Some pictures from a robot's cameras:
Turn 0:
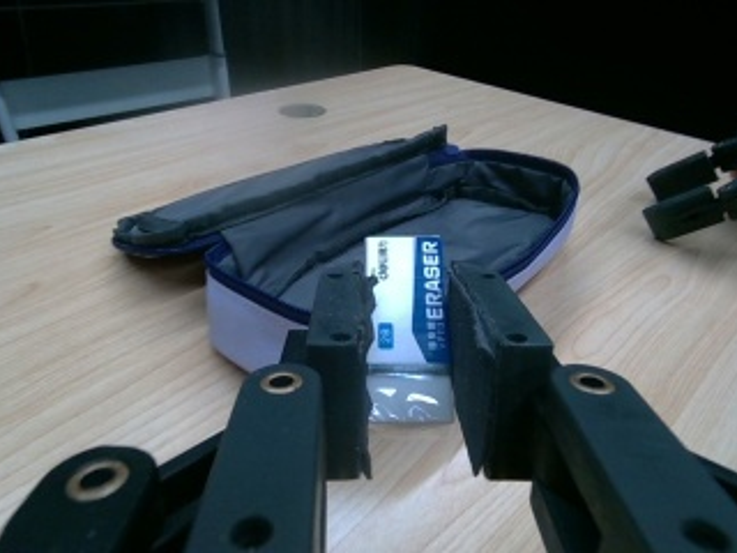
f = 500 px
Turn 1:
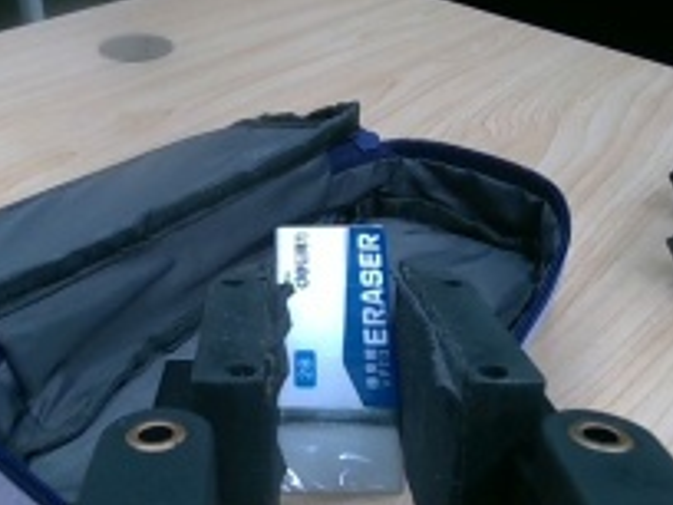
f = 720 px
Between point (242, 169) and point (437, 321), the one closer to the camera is point (437, 321).
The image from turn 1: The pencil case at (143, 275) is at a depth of 24 cm.
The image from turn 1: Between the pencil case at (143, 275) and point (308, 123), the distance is 10 cm.
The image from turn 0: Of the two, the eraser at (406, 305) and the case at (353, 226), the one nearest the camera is the eraser.
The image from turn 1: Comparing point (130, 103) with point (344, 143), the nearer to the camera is point (344, 143).
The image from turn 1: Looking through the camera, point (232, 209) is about 27 cm away.
